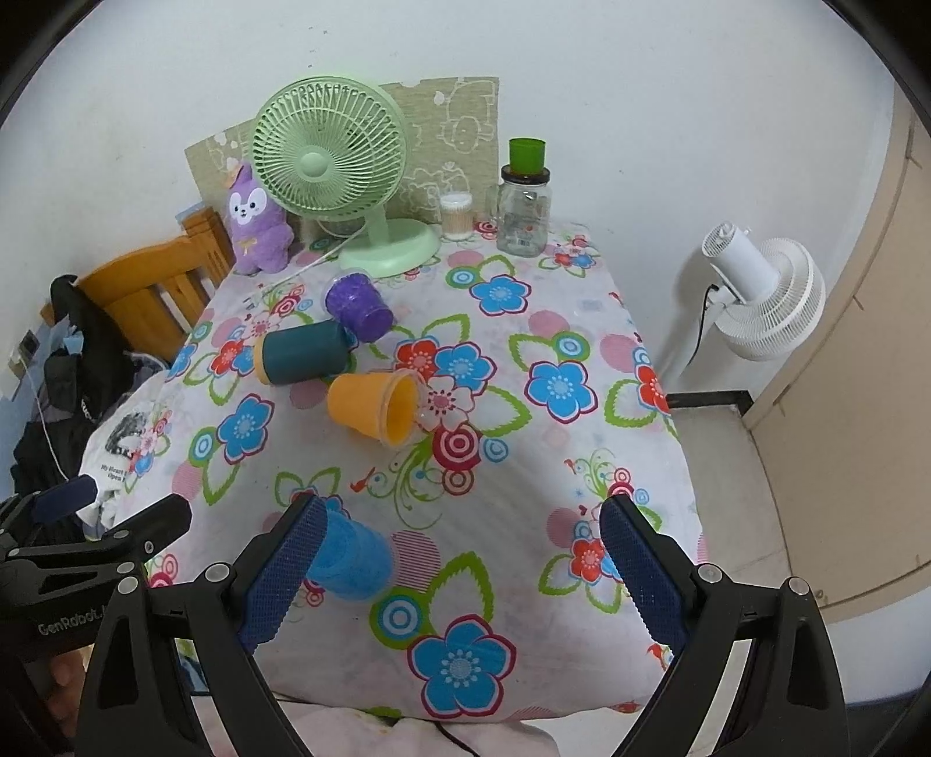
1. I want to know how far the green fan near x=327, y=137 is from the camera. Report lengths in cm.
It's 30.9 cm away.
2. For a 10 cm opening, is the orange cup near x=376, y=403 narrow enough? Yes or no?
Yes.
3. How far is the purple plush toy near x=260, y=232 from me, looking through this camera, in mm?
Roughly 508 mm.
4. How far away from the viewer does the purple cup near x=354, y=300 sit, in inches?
Roughly 16.0 in from the viewpoint.
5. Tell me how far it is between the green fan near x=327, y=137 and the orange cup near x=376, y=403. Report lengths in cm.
Around 31.2 cm.
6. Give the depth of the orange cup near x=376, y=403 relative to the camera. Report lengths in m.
0.306 m, roughly.
